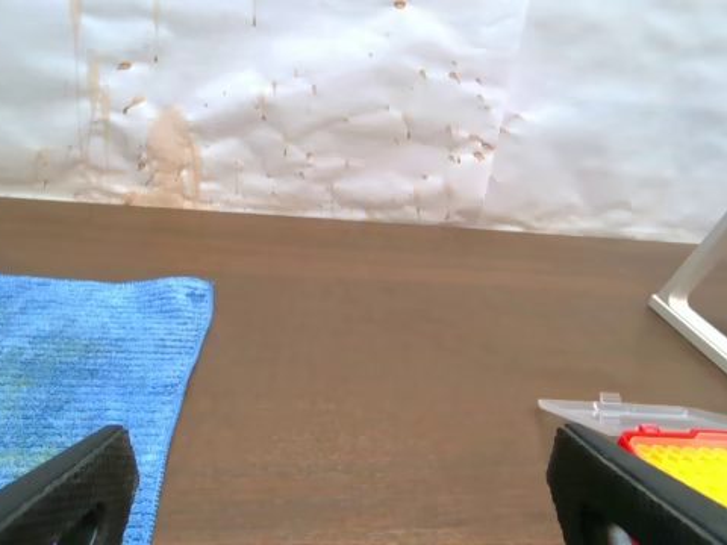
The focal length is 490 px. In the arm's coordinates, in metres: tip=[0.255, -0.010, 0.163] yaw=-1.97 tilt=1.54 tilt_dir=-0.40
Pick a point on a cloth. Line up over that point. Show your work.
Cloth: at (9, 362)
Where the gripper would land: below the image
Offset right in the image ≈ -0.218 m
Offset up in the image ≈ 0.186 m
Image right, in the arm's axes = (cos(yaw), sin(yaw)) = (cos(-1.97), sin(-1.97)) = (-0.389, -0.921)
Image up, in the arm's axes = (-sin(yaw), cos(yaw)) = (0.921, -0.389)
Move = offset right × image right + offset up × image up = -0.218 × (-0.389, -0.921) + 0.186 × (0.921, -0.389) = (0.256, 0.128) m
Target = tip + move = (0.255, -0.010) + (0.256, 0.128) = (0.511, 0.118) m
Length of the move = √(0.256² + 0.128²) = 0.286 m
Lined up before moving (within 0.02 m)? 0.286 ≥ 0.02, so no
